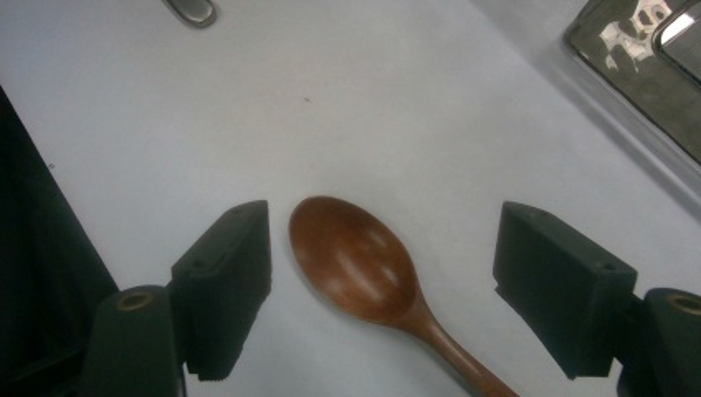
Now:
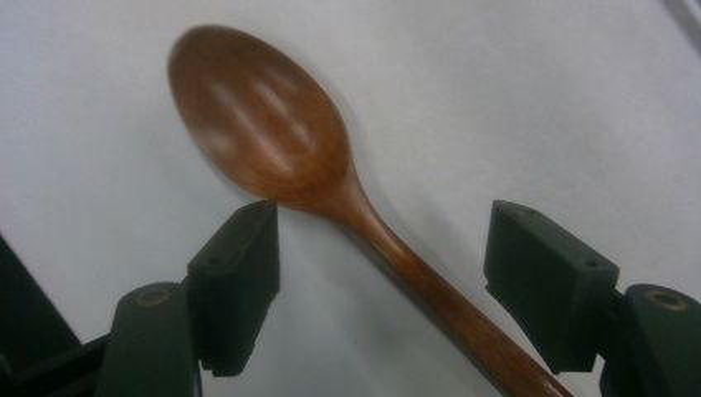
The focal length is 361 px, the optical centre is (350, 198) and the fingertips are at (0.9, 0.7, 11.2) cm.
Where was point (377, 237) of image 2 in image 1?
[442, 345]
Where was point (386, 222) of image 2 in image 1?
[447, 331]
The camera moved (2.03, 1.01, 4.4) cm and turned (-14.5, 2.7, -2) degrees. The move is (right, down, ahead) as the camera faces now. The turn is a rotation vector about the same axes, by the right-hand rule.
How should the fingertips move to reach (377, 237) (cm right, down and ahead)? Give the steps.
In image 1: (442, 345)
Lens distortion: small
Without the rotation = (442, 345) rotated by (14.5, -2.7, 2) degrees = (415, 248)
Disparity in x = 415 - 377 = 38 px
Pixels from centre = 415 - 350 = 65 px
Depth = (focal length * move right - pixels from centre * move ahead) / disparity = (361 * 2.03 - 65 * 4.4) / 38 = (732.83 - 286) / 38 = 446.83 / 38 = 11.8 cm
Right of the camera = (x - centre x) * depth / focal length = (377 - 350) * 11.8 / 361 = 0.9 cm
Down from the camera = (y - centre y) * depth / focal length = (237 - 198) * 11.8 / 361 = 1.3 cm
From the fingertips = (right, down, depth) - fingertips = (0.9, 1.3, 11.8) - (0.9, 0.7, 11.2) = (0.0, 0.6, 0.6) cm
Between the fingers? yes
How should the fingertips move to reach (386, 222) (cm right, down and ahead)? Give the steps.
In image 1: (447, 331)
Lens distortion: small
Without the rotation = (447, 331) rotated by (14.5, -2.7, 2) degrees = (421, 236)
Disparity in x = 421 - 386 = 35 px
Pixels from centre = 421 - 350 = 71 px
Depth = (focal length * move right - pixels from centre * move ahead) / disparity = (361 * 2.03 - 71 * 4.4) / 35 = (732.83 - 312.4) / 35 = 420.43 / 35 = 12.0 cm
Right of the camera = (x - centre x) * depth / focal length = (386 - 350) * 12.0 / 361 = 1.2 cm
Down from the camera = (y - centre y) * depth / focal length = (222 - 198) * 12.0 / 361 = 0.8 cm
From the fingertips = (right, down, depth) - fingertips = (1.2, 0.8, 12.0) - (0.9, 0.7, 11.2) = (0.3, 0.1, 0.8) cm
Between the fingers? maybe
